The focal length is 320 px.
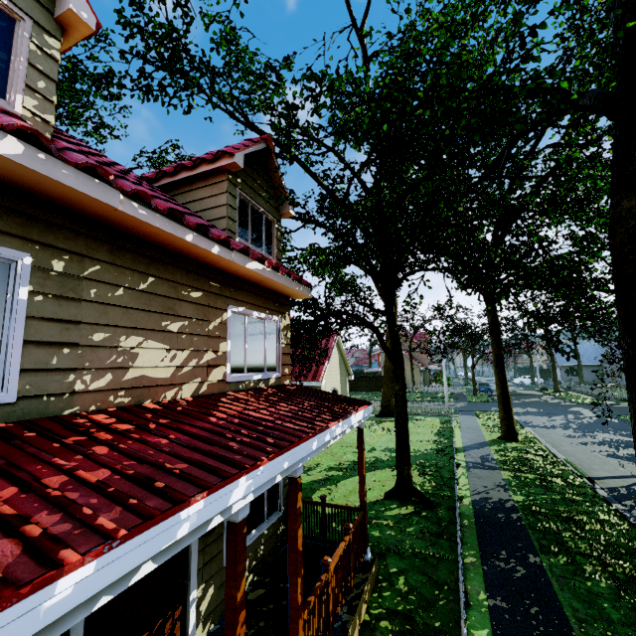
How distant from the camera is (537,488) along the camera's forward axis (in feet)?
36.7

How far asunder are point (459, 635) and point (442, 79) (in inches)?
326

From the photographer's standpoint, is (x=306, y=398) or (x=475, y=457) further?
(x=475, y=457)

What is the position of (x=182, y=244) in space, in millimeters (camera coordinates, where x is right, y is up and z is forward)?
(-1933, 1041, 4531)

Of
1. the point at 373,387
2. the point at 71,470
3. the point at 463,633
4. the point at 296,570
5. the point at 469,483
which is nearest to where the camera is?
the point at 71,470

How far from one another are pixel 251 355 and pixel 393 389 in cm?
2157

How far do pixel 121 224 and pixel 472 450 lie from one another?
692 inches

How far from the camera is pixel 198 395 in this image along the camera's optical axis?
500cm

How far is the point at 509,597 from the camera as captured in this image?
6.03 meters

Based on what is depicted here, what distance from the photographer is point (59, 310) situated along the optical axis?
3291 mm

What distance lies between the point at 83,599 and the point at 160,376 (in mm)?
3122

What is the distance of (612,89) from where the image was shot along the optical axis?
8.51m

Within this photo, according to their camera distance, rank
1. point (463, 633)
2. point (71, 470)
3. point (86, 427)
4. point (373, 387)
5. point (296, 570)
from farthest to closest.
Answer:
1. point (373, 387)
2. point (463, 633)
3. point (296, 570)
4. point (86, 427)
5. point (71, 470)

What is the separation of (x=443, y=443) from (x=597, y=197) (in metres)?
15.3

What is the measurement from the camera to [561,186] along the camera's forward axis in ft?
66.1

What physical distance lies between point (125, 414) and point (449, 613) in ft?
21.2

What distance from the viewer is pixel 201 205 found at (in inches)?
249

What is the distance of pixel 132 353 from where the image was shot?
4.02 metres

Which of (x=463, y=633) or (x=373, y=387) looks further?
(x=373, y=387)

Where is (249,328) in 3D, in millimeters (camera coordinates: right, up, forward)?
(-1401, -215, 6547)

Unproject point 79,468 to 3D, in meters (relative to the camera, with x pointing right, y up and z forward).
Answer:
(-1.73, -1.09, 2.31)

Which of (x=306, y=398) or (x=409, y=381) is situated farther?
(x=409, y=381)

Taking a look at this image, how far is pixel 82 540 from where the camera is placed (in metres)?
1.64
